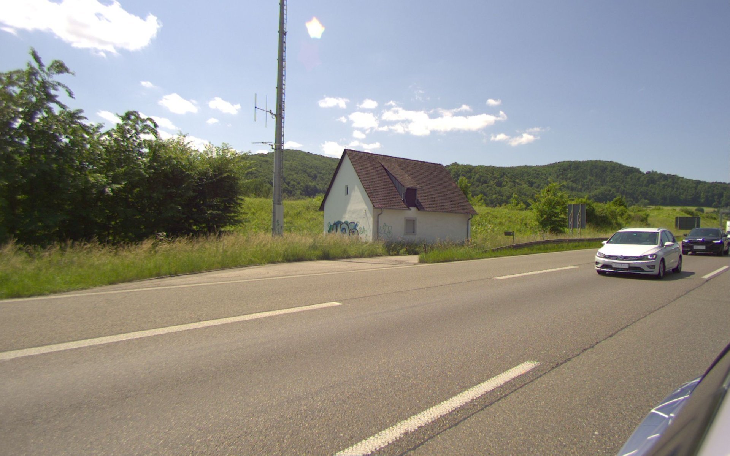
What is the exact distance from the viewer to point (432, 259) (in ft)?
56.6

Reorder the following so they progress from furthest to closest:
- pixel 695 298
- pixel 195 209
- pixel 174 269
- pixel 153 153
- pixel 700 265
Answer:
pixel 195 209 → pixel 153 153 → pixel 700 265 → pixel 174 269 → pixel 695 298

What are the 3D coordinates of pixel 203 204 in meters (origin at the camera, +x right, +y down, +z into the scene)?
(-8.72, -1.03, 21.11)

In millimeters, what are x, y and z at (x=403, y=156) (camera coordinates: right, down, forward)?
(3523, -5265, 30848)

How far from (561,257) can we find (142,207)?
67.8ft

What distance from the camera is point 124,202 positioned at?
17441mm

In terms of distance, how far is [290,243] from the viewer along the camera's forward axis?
20040 mm

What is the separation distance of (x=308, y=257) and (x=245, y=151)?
791cm

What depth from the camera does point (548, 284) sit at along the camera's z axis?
382 inches

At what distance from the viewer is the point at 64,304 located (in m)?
7.34

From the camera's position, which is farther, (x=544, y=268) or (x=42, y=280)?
(x=544, y=268)

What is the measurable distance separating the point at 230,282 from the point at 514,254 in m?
16.4

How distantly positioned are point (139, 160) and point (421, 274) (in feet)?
43.4

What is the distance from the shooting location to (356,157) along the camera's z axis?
27.6 meters

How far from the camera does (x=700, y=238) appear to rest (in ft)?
72.7

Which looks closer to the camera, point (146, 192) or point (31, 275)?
point (31, 275)

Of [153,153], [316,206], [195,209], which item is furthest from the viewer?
[316,206]

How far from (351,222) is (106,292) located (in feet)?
62.9

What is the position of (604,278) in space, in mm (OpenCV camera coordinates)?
(7138, 1551, 11021)

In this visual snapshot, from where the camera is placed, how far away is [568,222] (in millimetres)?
39455

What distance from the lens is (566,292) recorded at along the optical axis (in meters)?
8.70

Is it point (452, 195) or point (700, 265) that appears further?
point (452, 195)

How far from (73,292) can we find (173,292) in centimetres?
238
